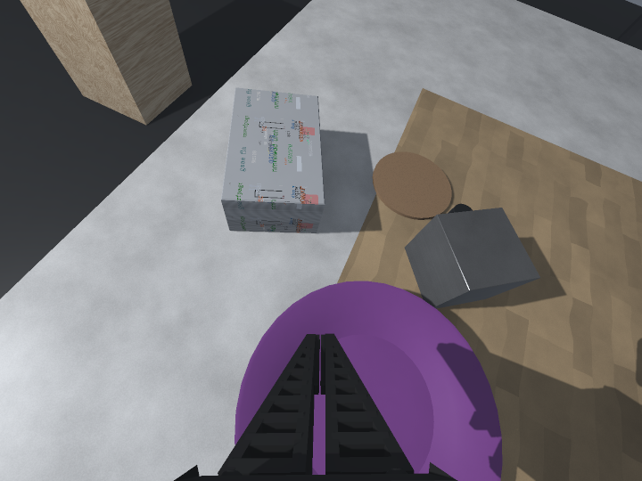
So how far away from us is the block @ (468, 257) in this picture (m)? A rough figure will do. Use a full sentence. The block @ (468, 257) has a depth from the camera of 0.21 m.
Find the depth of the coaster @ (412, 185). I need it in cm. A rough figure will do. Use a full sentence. The coaster @ (412, 185) is at a depth of 32 cm.
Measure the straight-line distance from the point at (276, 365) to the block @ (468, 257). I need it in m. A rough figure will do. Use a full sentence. The distance separating the point at (276, 365) and the block @ (468, 257) is roughly 0.16 m.
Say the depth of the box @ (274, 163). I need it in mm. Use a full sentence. Looking through the camera, the box @ (274, 163) is about 240 mm away.
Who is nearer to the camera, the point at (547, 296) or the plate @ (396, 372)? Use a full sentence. The nearer to the camera, of the point at (547, 296) and the plate @ (396, 372), is the plate @ (396, 372).
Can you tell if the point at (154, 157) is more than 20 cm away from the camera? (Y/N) Y
